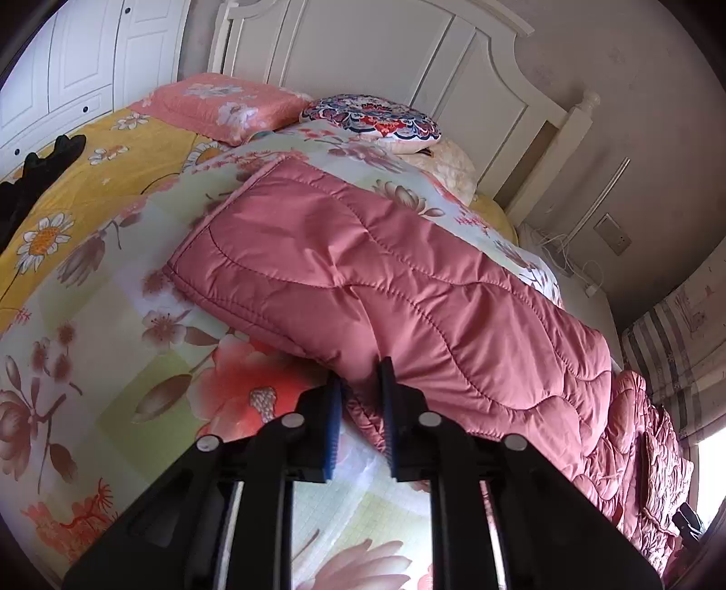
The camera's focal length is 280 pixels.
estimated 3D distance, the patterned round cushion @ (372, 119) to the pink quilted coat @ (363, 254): 0.558m
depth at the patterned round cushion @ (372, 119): 0.550m
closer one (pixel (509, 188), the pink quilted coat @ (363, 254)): The pink quilted coat @ (363, 254)
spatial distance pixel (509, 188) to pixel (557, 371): 0.857m
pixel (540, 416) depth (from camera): 0.129m
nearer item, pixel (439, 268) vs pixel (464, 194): Pixel (439, 268)
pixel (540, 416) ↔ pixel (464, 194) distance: 0.679m
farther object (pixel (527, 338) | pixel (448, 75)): Pixel (448, 75)
